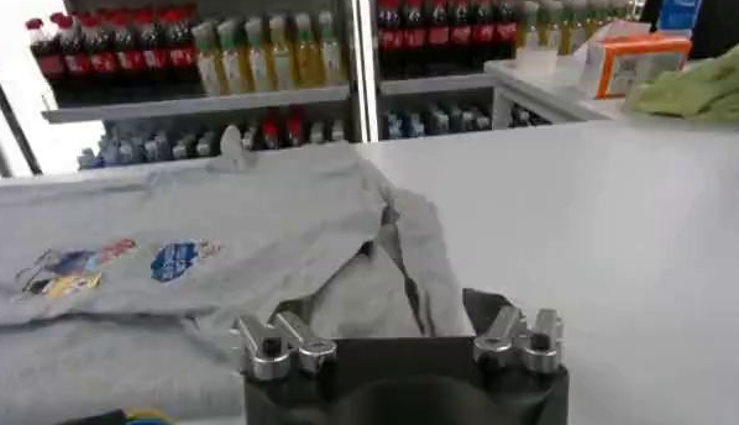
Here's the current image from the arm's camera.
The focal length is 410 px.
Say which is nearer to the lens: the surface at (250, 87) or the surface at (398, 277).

The surface at (398, 277)

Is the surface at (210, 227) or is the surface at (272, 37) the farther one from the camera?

The surface at (272, 37)

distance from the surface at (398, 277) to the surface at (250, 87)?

1.11 metres

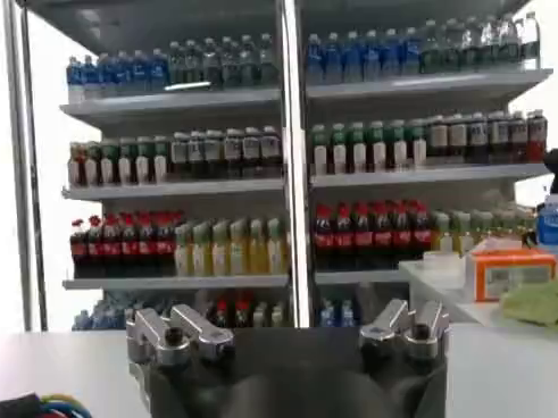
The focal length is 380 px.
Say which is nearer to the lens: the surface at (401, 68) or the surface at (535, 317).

The surface at (535, 317)

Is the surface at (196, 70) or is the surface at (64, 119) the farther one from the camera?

The surface at (64, 119)

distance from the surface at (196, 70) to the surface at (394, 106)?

0.83 metres

